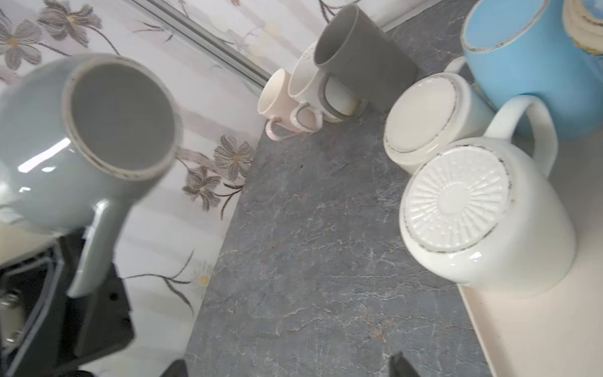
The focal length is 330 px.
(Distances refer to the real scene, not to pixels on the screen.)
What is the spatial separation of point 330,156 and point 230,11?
0.40m

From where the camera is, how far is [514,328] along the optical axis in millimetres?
249

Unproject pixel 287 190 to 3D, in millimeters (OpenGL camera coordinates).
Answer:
(-27, -4, -616)

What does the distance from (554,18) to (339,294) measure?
0.31m

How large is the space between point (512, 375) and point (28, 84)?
329mm

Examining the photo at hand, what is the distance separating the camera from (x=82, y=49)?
0.65 metres

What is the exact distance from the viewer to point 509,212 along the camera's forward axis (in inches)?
7.62

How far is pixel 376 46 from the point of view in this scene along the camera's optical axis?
0.41 metres

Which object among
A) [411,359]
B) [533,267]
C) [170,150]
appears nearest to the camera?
[170,150]

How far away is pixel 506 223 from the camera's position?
192 millimetres

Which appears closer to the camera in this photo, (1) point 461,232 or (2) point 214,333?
(1) point 461,232

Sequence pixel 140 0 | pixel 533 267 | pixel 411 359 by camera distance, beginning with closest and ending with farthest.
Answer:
pixel 533 267 → pixel 411 359 → pixel 140 0

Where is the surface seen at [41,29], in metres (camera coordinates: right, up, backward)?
(-0.501, 0.286, -0.610)

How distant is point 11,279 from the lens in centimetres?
18.5

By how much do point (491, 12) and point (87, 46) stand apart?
724 millimetres

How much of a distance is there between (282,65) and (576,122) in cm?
65.8

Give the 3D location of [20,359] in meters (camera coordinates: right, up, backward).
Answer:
(-0.154, -0.087, -0.172)

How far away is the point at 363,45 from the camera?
0.40 m

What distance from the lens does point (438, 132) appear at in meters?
0.27

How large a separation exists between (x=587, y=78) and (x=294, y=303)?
0.38 meters

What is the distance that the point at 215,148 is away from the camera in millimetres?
801

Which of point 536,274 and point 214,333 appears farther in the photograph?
point 214,333

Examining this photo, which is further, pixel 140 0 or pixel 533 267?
pixel 140 0
